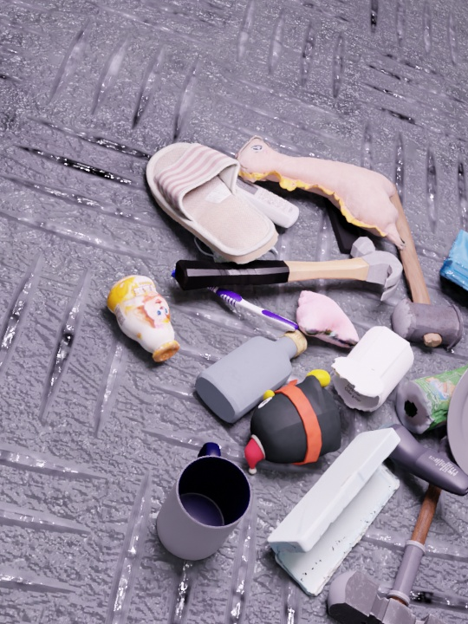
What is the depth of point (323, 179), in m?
1.167
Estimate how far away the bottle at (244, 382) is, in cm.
100.1
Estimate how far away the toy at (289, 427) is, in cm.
94.3
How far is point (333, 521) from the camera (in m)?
0.885
